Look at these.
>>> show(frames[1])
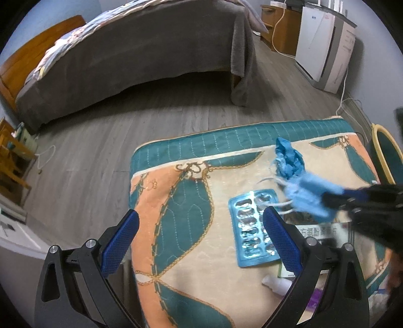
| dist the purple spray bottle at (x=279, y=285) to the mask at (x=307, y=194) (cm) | 11.7 |
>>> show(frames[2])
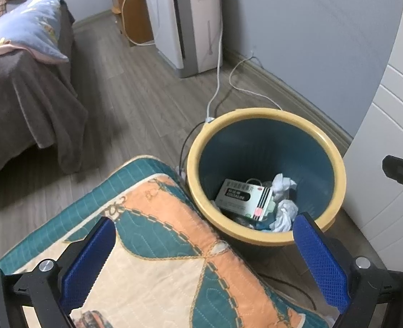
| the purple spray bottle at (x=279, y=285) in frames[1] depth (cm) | 12.7 |
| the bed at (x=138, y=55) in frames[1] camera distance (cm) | 48.9 |
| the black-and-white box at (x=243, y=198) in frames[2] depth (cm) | 45.7 |
